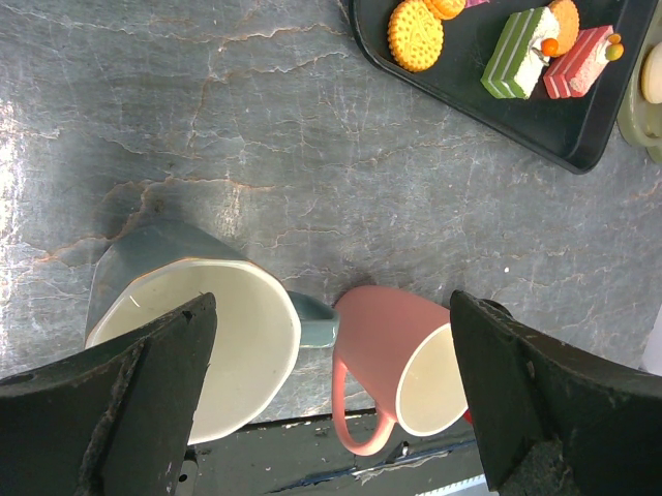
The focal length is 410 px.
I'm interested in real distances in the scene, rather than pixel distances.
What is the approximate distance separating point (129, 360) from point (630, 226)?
662mm

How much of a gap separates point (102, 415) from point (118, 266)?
11.2 centimetres

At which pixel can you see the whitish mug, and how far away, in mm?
[249, 346], 191 mm

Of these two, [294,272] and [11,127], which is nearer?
[11,127]

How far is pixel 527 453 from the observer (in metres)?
0.088

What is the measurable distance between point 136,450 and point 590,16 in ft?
1.692

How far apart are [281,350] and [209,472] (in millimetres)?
190

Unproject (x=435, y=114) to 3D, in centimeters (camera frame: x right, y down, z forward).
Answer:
(8.2, -11.2, 33.4)

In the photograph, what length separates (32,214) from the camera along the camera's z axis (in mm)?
211

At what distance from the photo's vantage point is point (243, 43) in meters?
0.244

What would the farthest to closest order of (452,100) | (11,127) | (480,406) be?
(452,100) → (11,127) → (480,406)

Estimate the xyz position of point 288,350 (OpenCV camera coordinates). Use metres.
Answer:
(-0.022, 0.046, 0.182)

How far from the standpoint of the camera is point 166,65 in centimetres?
22.6

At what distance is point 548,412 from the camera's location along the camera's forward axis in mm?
79

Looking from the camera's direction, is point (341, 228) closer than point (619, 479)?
No

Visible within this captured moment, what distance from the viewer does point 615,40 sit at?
36.7cm

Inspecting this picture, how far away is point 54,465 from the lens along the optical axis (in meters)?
0.066

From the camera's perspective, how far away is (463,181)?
37.0cm
